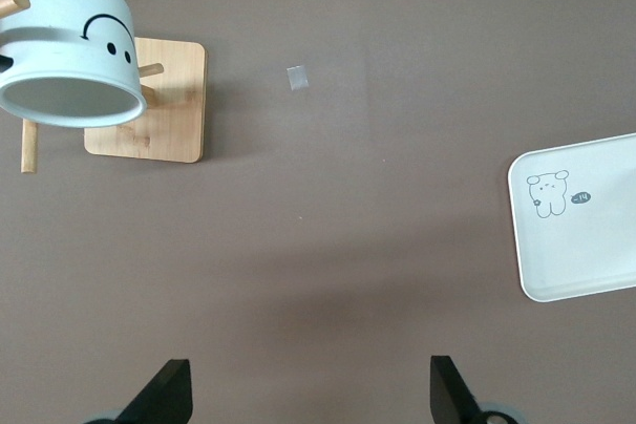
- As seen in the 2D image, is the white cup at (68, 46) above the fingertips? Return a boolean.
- True.
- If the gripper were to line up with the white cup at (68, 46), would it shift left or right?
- Left, that's it.
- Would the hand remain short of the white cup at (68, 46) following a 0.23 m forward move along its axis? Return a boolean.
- false
